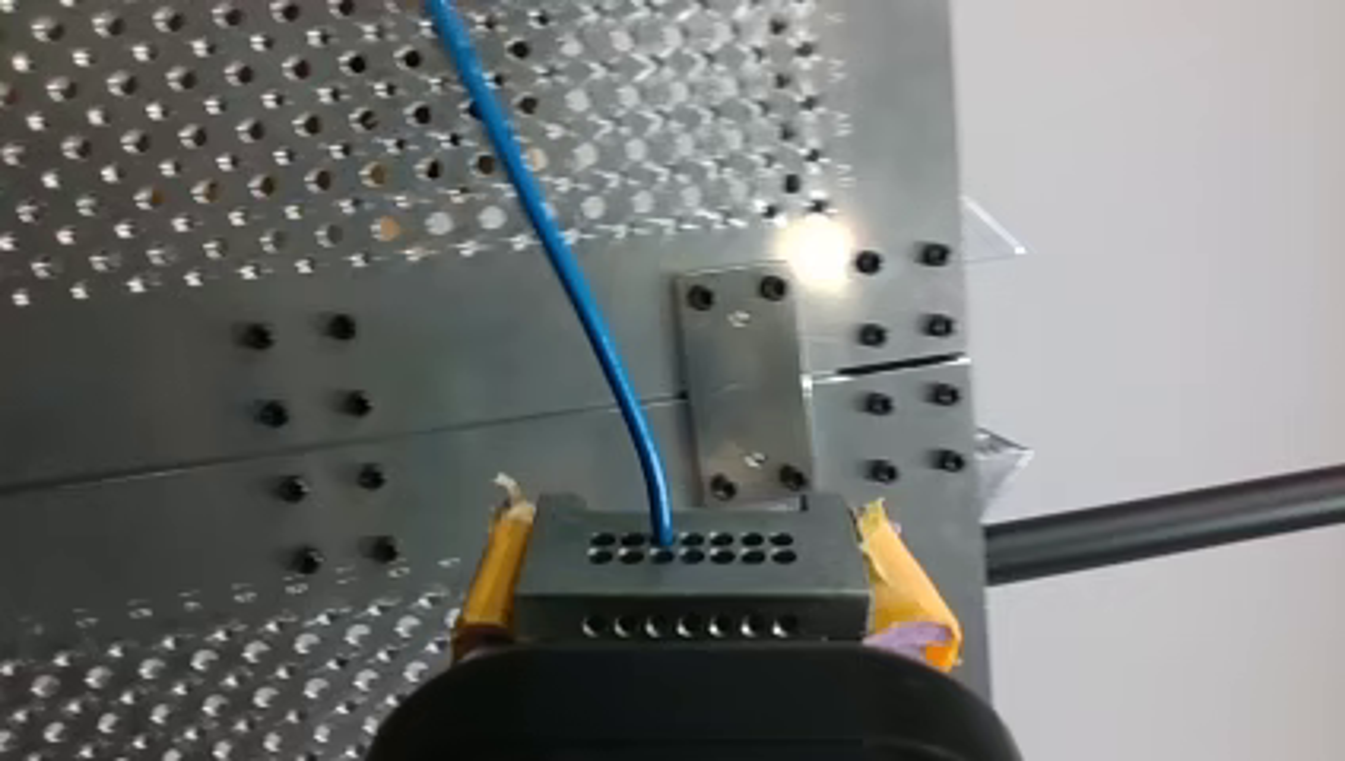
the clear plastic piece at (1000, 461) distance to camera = 0.44 m
